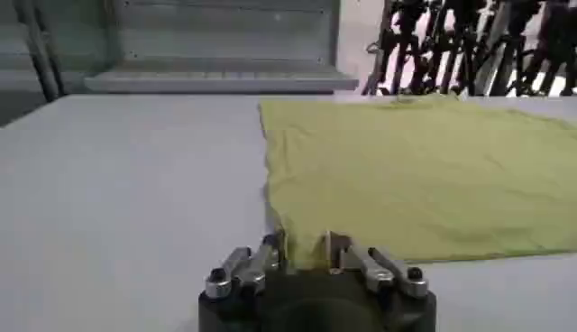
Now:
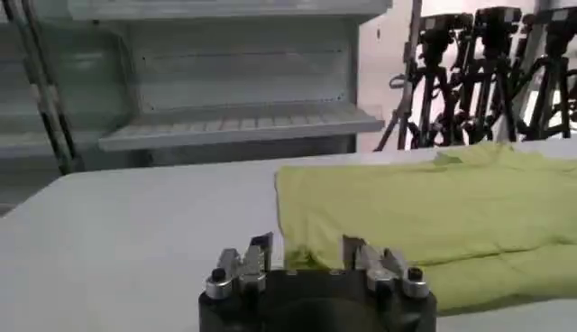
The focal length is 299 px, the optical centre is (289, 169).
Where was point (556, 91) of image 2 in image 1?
[514, 69]
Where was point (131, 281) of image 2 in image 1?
[147, 157]
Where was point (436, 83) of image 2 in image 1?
[408, 49]
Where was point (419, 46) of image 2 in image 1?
[396, 13]
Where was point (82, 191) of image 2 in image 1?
[88, 107]
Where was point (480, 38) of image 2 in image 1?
[451, 10]
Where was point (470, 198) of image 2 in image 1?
[414, 125]
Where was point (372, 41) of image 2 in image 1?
[353, 4]
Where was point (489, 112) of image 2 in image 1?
[454, 82]
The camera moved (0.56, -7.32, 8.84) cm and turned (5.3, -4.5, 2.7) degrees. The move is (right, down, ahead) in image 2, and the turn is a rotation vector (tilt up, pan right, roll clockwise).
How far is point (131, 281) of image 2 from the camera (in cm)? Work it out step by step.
Same point in image 1: (147, 157)
Lens distortion: small
With the camera's turn undone = (147, 157) rotated by (-5.3, 4.5, -2.7) degrees = (175, 191)
Disparity in y = 191 - 281 = -90 px
Pixels from centre = 191 - 169 = 22 px
Depth = (focal length * move down - pixels from centre * move ahead) / disparity = (299 * (-7.32) - 22 * 8.84) / (-90) = (-2188.68 - 194.48) / (-90) = -2383.16 / (-90) = 26.5 cm
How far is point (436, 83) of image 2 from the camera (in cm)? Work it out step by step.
Same point in image 1: (408, 49)
Lens distortion: small
With the camera's turn undone = (408, 49) rotated by (-5.3, 4.5, -2.7) degrees = (426, 71)
Disparity in y = 71 - 83 = -12 px
Pixels from centre = 71 - 169 = -98 px
Depth = (focal length * move down - pixels from centre * move ahead) / disparity = (299 * (-7.32) - (-98) * 8.84) / (-12) = (-2188.68 - (-866.32)) / (-12) = -1322.36 / (-12) = 110.2 cm
